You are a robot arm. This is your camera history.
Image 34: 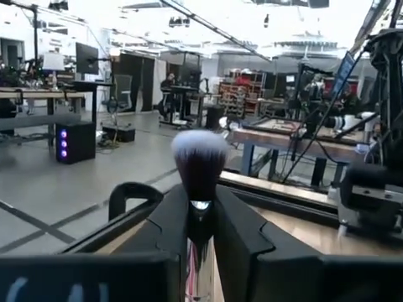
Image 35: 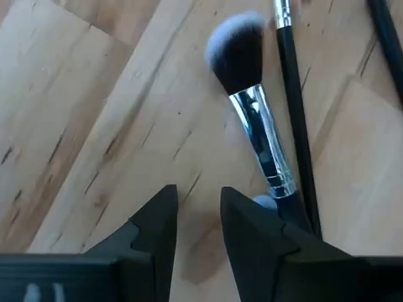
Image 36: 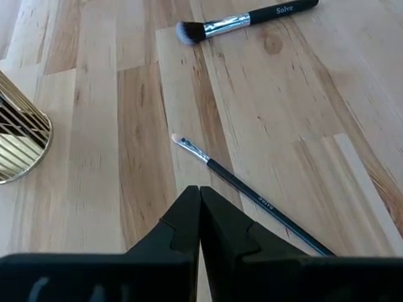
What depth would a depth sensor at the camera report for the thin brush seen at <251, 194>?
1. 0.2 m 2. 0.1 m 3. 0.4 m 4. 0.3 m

1

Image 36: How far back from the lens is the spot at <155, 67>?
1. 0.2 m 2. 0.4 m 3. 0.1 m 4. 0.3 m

4

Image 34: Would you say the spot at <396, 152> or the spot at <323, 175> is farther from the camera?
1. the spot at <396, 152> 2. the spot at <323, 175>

2

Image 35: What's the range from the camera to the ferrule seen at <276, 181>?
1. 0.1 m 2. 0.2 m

1

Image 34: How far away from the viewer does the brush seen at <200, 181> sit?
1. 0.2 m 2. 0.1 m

2

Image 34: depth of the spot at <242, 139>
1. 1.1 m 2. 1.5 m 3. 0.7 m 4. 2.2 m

2

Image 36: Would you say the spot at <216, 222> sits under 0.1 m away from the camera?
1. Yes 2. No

1

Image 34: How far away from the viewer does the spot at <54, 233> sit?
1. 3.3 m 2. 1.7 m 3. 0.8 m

2

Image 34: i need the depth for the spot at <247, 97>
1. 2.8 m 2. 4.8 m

2

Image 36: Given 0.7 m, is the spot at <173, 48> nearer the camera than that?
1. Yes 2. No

1

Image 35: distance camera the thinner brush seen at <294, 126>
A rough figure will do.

0.1 m.

